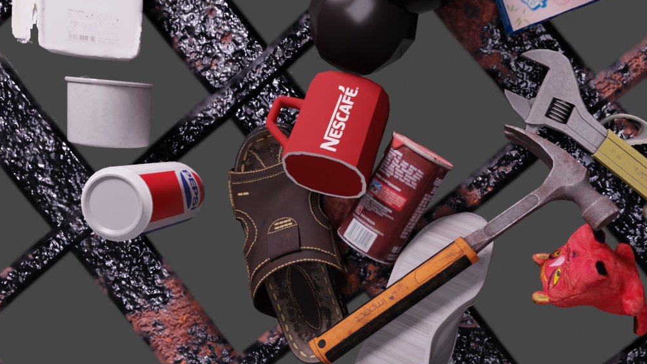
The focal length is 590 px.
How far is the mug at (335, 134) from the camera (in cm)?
58.9
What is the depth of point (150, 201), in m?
0.57
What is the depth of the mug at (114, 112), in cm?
63.9
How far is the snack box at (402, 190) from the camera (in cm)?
61.3
